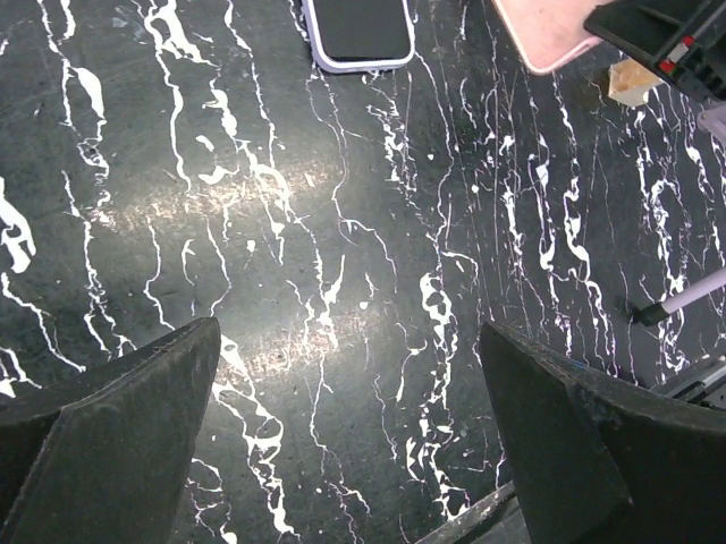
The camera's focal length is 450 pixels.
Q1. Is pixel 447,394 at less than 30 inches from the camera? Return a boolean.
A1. true

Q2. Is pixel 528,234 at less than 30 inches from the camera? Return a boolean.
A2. true

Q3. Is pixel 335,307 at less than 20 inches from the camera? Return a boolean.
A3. true

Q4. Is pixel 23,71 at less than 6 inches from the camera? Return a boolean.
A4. false

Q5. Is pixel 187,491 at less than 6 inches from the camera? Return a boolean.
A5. false

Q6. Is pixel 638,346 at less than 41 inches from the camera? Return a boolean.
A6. true

